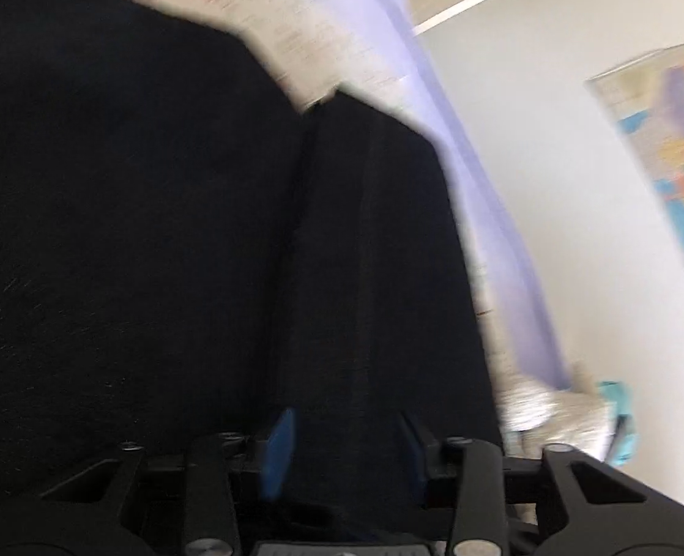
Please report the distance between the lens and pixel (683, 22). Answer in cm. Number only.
118.0
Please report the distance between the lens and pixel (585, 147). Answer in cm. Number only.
139.6
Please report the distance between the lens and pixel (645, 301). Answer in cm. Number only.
120.7
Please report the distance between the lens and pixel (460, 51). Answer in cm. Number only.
165.6
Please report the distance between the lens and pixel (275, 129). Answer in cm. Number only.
21.6
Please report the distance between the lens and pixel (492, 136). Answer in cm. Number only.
157.8
